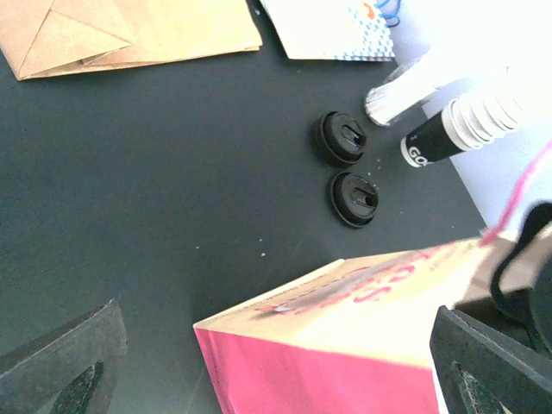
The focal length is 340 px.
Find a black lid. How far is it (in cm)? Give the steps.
Pixel: (354, 196)
Endpoints: (331, 181), (372, 216)
Apparent size = √((372 − 331)² + (216 − 181)²) = 54 px
Physical size ≈ 7.8 cm
Depth = focal length × physical size ÷ apparent size = 340 × 7.8 ÷ 54 = 49.1 cm
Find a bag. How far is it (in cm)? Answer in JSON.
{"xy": [332, 342], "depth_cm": 16.5}
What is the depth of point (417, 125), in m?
0.669
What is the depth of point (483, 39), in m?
0.441
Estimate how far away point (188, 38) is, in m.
0.428
